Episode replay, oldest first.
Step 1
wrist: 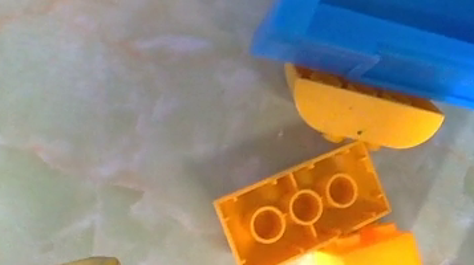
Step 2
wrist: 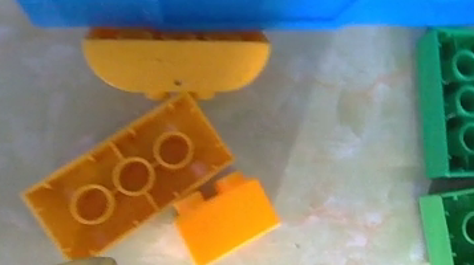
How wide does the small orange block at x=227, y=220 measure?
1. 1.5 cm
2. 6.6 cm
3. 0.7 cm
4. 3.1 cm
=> 4.
